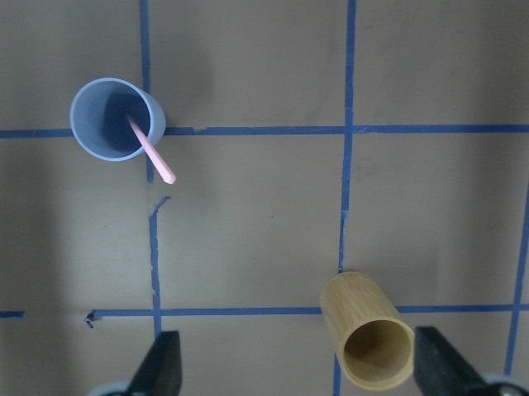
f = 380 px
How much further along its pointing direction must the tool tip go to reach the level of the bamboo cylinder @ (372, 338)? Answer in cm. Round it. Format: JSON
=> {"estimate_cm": 29}
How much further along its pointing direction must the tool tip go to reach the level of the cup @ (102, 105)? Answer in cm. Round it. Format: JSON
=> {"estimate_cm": 27}
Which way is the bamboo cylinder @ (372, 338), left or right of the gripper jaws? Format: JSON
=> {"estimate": "right"}
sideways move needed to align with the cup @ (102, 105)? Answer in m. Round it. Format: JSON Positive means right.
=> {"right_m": -0.19}
